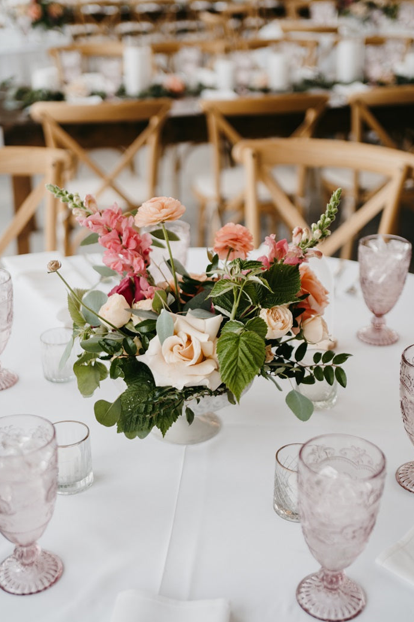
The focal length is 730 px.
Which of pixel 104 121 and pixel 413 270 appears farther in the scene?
pixel 413 270

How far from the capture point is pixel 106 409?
0.88m

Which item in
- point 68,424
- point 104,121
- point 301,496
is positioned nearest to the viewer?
point 301,496

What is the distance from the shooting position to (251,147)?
2.08m

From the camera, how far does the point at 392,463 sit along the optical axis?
967 millimetres

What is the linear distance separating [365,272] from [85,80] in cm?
278

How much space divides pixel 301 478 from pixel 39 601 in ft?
1.02

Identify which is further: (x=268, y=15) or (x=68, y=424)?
(x=268, y=15)

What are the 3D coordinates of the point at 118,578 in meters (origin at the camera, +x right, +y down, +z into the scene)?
(-0.10, 0.29, 0.79)

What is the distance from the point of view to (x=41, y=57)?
5694mm

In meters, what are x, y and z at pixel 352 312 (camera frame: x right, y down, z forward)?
(0.28, 0.00, 1.40)

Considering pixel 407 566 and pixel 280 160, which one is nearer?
pixel 407 566

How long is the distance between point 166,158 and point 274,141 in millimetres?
3265

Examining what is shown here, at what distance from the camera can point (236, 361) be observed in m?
0.82

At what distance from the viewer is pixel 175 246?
1.28 metres

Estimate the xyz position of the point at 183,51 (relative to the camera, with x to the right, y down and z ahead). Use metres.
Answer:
(-0.15, -1.57, 4.41)

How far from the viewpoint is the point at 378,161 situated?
198 centimetres

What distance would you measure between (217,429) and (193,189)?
7.80 feet

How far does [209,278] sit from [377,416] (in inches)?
12.9

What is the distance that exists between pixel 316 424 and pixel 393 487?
16 cm

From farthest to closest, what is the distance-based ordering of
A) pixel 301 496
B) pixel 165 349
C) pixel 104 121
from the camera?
pixel 104 121 > pixel 165 349 > pixel 301 496

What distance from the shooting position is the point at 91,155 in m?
5.30

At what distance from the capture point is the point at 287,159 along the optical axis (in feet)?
6.91
